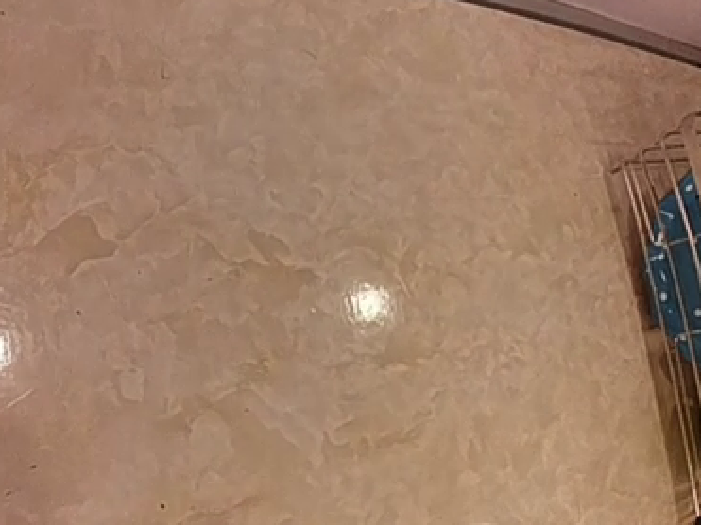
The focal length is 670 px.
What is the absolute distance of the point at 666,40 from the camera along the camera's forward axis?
0.72 metres

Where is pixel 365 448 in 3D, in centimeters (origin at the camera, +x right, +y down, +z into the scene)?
(0.8, 11.2, 39.3)

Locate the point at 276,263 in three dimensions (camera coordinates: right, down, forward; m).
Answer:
(-0.043, 0.001, 0.389)

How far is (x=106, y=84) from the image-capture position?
14.01 inches

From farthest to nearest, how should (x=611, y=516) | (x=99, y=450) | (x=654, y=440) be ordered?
(x=654, y=440), (x=611, y=516), (x=99, y=450)

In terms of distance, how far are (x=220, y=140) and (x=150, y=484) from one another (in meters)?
0.20

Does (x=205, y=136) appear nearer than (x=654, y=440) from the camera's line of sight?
Yes

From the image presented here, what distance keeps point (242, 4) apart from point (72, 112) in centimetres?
13.8

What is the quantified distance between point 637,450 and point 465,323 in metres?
0.22

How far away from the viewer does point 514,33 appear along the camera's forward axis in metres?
0.55

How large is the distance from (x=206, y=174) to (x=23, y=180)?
0.347ft

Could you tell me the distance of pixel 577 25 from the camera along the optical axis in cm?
61.3

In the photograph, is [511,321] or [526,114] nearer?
[511,321]

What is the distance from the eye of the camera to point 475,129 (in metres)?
0.50

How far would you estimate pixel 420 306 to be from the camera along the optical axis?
0.43 meters

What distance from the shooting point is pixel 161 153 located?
366 mm

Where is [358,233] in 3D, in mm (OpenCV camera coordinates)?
(5, -18, 422)

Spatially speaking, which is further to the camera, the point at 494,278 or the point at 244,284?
the point at 494,278

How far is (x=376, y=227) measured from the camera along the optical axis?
1.413 ft

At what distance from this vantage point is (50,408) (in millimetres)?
308

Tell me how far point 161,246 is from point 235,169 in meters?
0.07

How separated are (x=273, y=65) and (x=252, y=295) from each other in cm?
15.0

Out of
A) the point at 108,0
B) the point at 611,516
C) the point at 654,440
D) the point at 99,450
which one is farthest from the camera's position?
the point at 654,440
